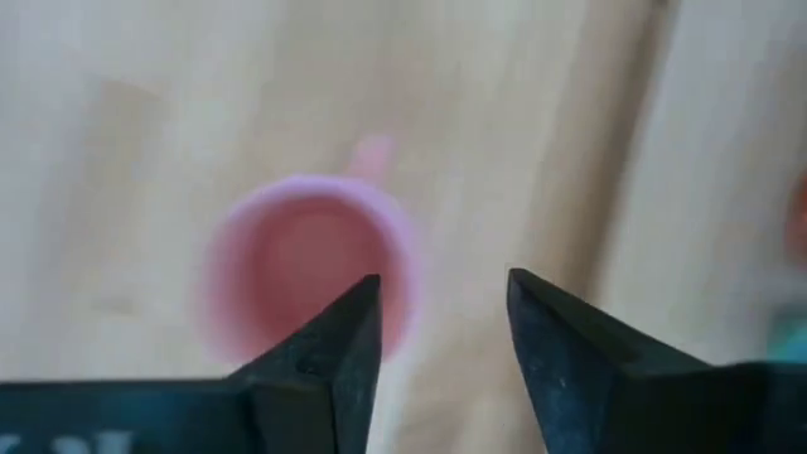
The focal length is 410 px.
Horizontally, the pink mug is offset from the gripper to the left.
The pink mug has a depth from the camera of 25.3 centimeters.
